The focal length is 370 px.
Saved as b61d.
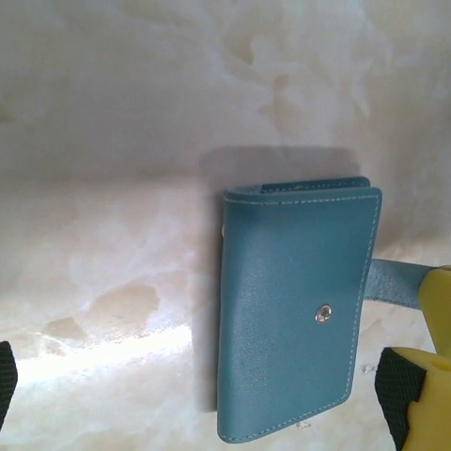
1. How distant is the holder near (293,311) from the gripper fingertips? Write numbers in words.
seven centimetres
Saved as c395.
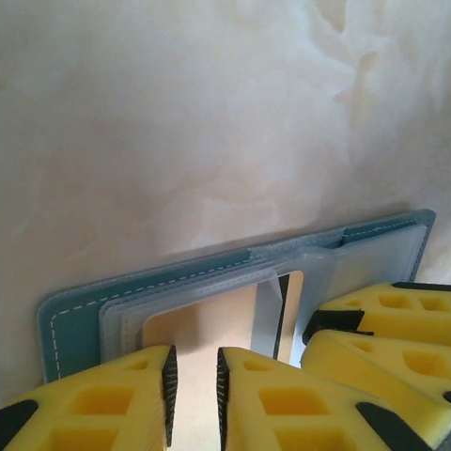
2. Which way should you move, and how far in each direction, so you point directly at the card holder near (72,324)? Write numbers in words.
three centimetres to the left, two centimetres up
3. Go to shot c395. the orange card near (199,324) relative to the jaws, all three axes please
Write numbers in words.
zero centimetres to the right, zero centimetres up, one centimetre forward
